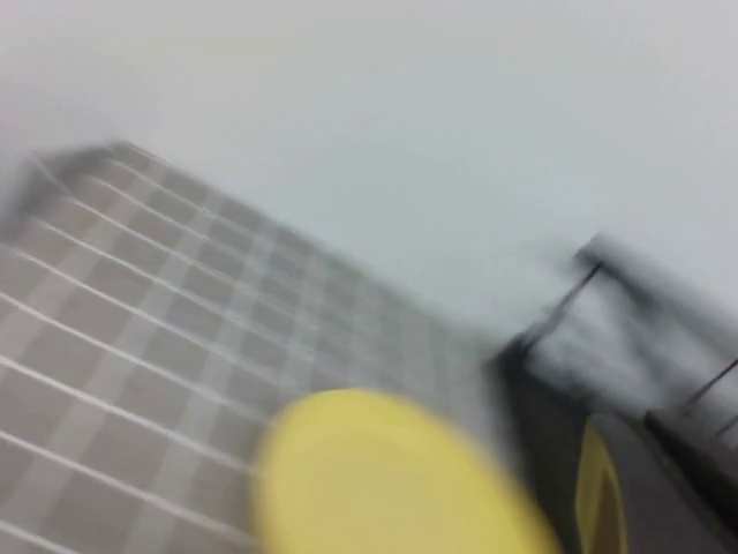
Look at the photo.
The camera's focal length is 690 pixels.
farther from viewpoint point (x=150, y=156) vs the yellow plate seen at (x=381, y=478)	point (x=150, y=156)
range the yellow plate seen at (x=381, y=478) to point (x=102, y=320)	184 mm
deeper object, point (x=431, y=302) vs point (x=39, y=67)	point (x=431, y=302)
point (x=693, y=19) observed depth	504 mm
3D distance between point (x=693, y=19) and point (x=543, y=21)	106 mm
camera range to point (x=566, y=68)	528 mm
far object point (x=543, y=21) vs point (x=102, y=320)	point (x=543, y=21)
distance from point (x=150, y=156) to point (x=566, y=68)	322 mm
